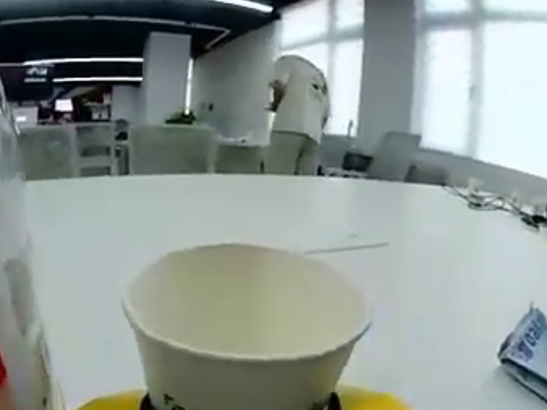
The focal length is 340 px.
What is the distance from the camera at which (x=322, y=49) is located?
3.709 m

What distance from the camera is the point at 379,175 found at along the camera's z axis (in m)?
2.176

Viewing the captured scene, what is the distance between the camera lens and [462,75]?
226.6 cm

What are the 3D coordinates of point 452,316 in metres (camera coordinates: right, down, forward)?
(0.159, 0.091, 0.259)

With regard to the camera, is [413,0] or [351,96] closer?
[413,0]

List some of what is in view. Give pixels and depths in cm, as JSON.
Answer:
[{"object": "white table", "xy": [452, 271], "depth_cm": 37.3}, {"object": "paper cup", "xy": [243, 360], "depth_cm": 6.5}]

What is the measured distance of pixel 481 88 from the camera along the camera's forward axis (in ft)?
7.000

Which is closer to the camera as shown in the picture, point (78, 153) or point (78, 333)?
point (78, 333)

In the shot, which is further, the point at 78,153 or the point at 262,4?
the point at 262,4

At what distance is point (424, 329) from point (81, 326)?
0.250 metres

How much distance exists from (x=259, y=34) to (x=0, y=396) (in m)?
5.500

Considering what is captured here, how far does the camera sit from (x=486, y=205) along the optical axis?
1.011 m

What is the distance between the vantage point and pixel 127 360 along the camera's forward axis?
165 millimetres

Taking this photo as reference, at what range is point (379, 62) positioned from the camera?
117.33 inches

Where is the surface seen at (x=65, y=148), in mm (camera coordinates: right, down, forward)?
(-1035, -318, 1490)

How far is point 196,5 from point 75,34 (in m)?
2.219

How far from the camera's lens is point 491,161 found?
2.126 metres

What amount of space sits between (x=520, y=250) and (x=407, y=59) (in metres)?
2.683
